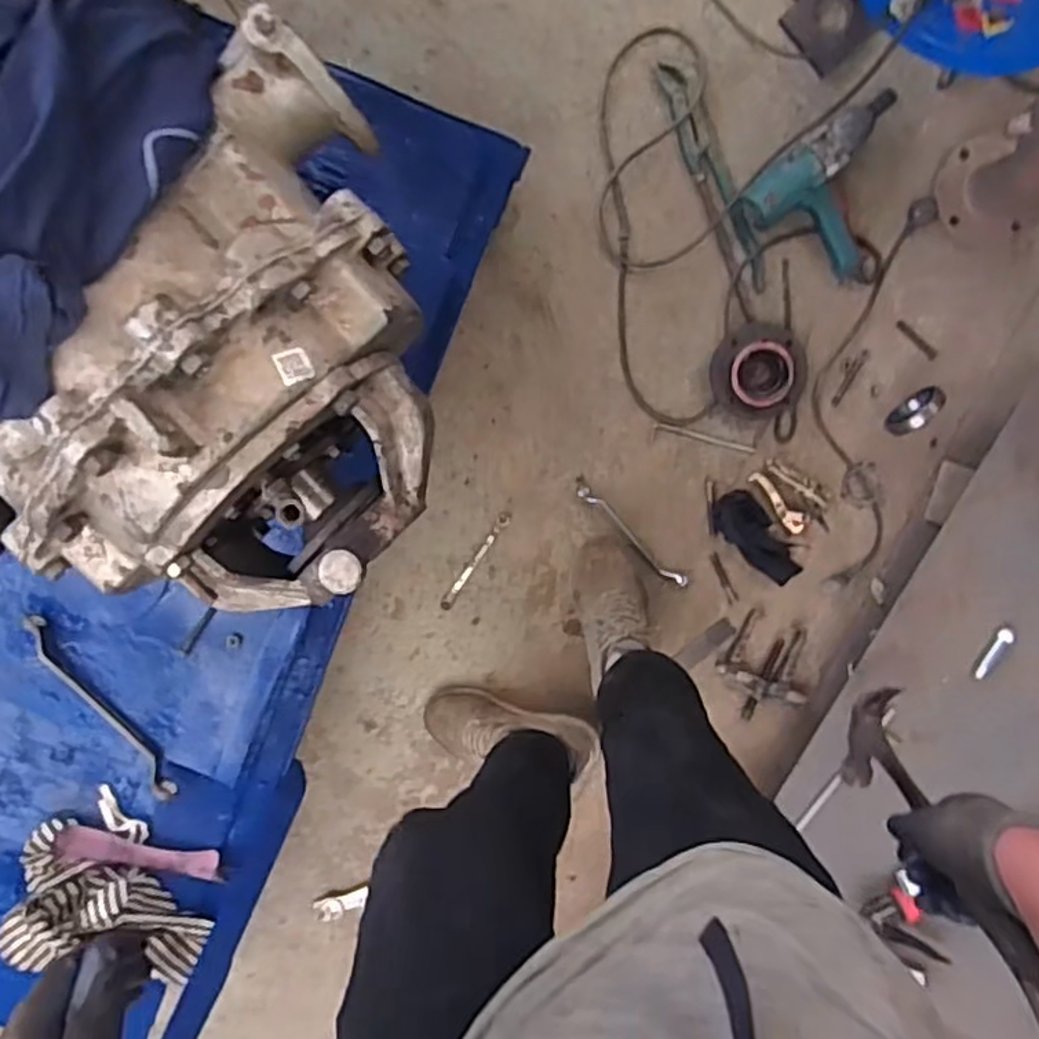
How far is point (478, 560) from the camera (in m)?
1.34
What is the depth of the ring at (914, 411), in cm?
126.1
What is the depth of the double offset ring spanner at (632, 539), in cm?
133.1
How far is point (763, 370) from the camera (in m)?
1.24
